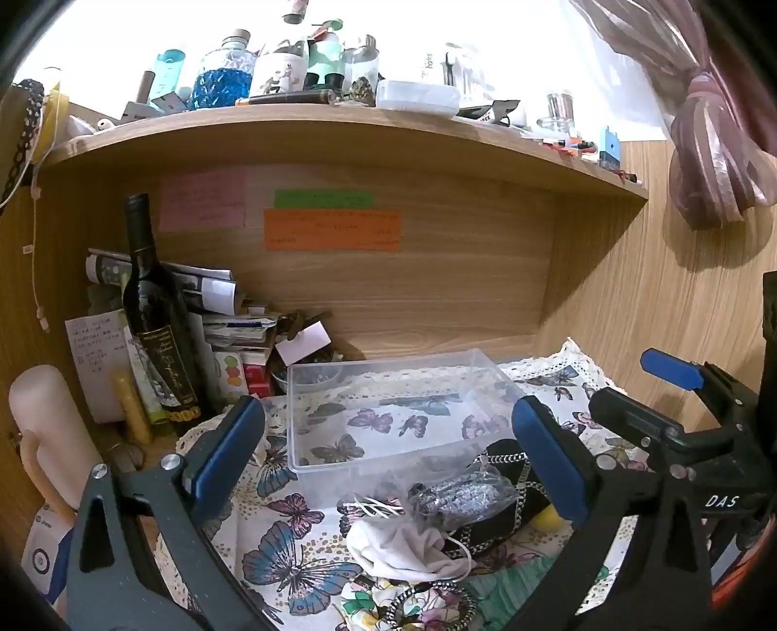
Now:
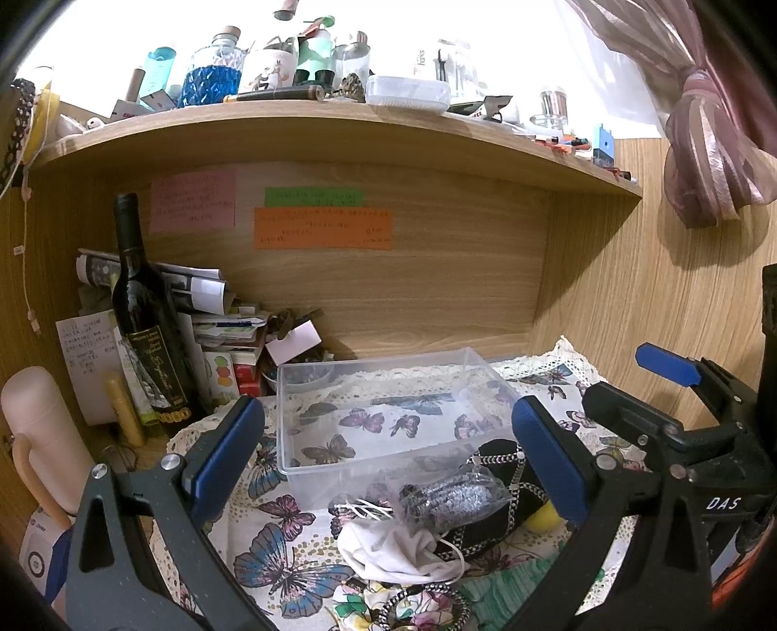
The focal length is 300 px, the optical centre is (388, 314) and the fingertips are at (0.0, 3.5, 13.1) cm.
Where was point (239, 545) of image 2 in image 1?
[248, 543]
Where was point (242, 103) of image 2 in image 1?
[255, 106]
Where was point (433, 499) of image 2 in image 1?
[441, 497]
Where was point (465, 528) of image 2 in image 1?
[473, 526]
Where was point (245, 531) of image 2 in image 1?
[254, 529]
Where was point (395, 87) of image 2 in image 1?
[406, 92]
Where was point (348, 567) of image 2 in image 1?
[356, 564]
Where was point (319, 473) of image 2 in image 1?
[328, 471]
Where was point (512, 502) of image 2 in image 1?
[519, 501]
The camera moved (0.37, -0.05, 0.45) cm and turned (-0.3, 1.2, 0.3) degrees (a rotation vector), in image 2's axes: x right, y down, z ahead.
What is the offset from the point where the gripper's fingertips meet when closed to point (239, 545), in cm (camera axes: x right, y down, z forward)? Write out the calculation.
Match in image 1: (248, 543)
Lens distortion: too large to triangulate
Depth ≈ 17.0 cm
Right of the camera ≈ -12.5 cm
Down from the camera ≈ 19.4 cm
Offset = (right, down, depth) - fingertips = (-12.5, 19.4, 17.0) - (0.0, 3.5, 13.1) = (-12.5, 15.9, 3.9) cm
Between the fingers? no
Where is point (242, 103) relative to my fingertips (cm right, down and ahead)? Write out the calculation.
Match in image 1: (255, 106)
Lens distortion: too large to triangulate
Depth ≈ 16.1 cm
Right of the camera ≈ -10.9 cm
Down from the camera ≈ -15.7 cm
Offset = (right, down, depth) - fingertips = (-10.9, -15.7, 16.1) - (0.0, 3.5, 13.1) = (-10.9, -19.2, 3.0) cm
Between the fingers? no
